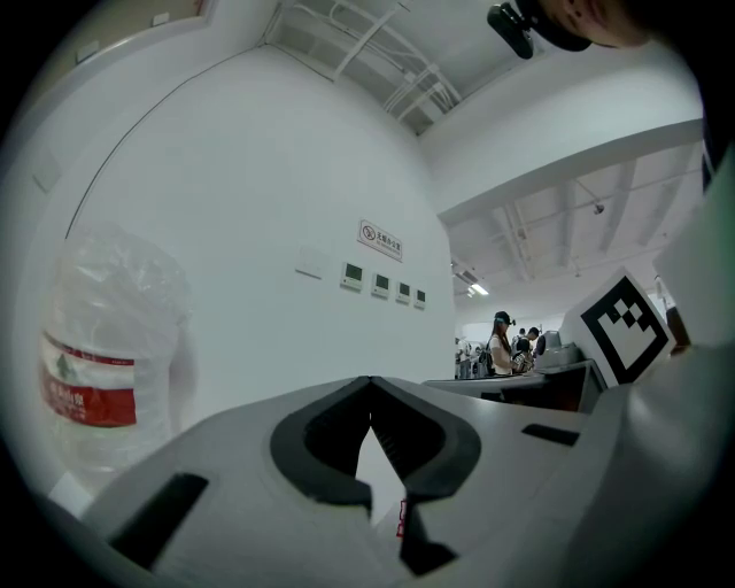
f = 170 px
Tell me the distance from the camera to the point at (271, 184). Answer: approx. 18.4 inches
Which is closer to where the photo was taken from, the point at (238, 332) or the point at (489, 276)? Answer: the point at (238, 332)
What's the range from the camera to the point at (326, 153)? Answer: approx. 24.8 inches
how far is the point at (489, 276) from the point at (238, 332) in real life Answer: approx. 228.7 inches
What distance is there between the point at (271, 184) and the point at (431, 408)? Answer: approx. 26.1 inches
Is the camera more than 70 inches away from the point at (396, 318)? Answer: no
